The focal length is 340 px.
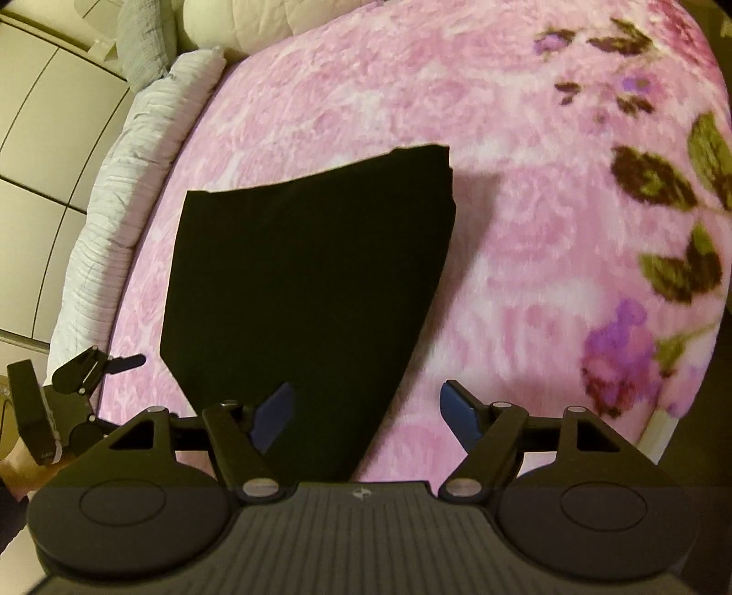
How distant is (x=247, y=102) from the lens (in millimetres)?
546

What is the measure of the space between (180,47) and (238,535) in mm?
1107

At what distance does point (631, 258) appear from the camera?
15.2 centimetres

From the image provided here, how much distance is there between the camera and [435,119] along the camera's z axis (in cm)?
26.7

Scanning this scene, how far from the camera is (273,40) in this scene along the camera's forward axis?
22.72 inches

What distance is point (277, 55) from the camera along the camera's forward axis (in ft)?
1.754

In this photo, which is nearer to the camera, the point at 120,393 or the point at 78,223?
the point at 120,393

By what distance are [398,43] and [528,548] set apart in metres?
0.459

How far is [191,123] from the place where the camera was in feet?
2.296

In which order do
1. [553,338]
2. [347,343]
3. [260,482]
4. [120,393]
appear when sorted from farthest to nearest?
[120,393] > [347,343] > [553,338] > [260,482]

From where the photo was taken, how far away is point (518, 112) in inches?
8.53

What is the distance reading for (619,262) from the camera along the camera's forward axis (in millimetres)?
157

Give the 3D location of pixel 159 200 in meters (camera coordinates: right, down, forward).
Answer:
(-0.502, -0.274, 0.724)

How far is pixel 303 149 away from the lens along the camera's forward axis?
386 millimetres

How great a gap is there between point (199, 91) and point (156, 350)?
633 millimetres

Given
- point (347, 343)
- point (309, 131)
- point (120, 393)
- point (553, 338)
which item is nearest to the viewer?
point (553, 338)

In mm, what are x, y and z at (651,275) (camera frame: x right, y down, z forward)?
(169, -20, 143)

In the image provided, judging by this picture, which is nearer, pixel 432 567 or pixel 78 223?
pixel 432 567

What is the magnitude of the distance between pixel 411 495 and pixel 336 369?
7.21 inches

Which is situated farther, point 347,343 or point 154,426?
point 347,343

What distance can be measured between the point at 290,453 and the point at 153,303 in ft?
1.642

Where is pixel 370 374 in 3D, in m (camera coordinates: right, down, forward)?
(0.008, 0.044, 0.231)

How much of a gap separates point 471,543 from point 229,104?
31.09 inches
